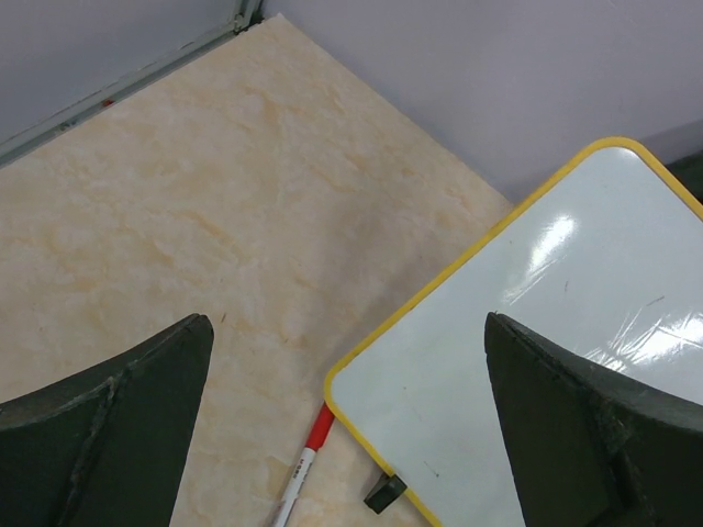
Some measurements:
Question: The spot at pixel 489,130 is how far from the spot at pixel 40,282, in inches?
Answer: 20.3

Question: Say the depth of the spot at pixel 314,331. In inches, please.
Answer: 16.6

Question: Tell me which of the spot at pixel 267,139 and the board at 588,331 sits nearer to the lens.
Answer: board at 588,331

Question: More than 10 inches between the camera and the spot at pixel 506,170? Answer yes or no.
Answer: yes

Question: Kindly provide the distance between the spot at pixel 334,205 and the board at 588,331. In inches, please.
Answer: 10.9

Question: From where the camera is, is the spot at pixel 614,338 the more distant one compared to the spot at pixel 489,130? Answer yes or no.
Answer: no

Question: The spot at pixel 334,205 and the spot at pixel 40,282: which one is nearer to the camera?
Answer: spot at pixel 40,282

